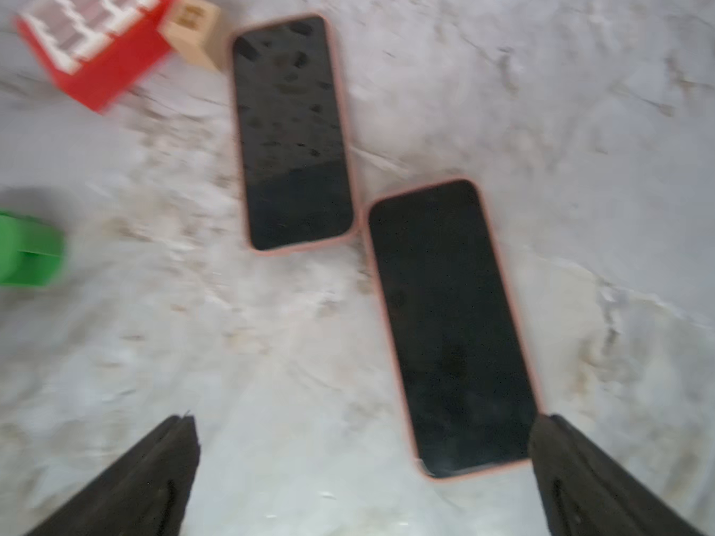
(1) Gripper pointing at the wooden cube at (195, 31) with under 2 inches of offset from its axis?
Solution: no
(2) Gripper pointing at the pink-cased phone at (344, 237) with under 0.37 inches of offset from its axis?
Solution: no
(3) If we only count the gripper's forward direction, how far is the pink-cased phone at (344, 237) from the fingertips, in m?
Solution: About 0.128 meters along the axis.
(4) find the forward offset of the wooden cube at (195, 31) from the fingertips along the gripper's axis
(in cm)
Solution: Something like 19.1 centimeters.
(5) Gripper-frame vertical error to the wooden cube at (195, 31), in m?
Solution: Shift 0.092 meters up.
